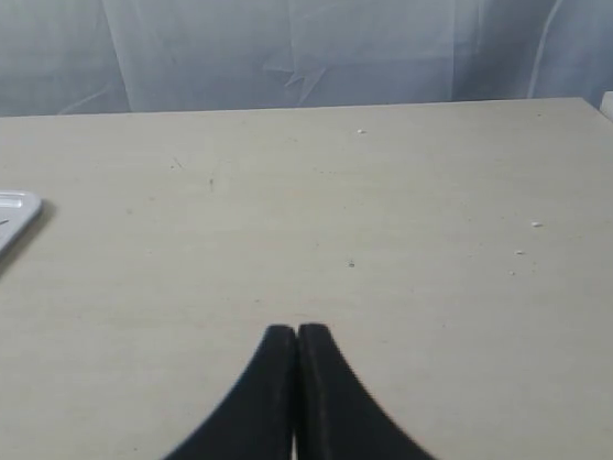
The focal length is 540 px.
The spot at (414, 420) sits 30.9 centimetres from the camera.
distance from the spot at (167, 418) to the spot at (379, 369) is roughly 12.8 centimetres
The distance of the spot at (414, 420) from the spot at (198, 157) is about 36.6 centimetres.
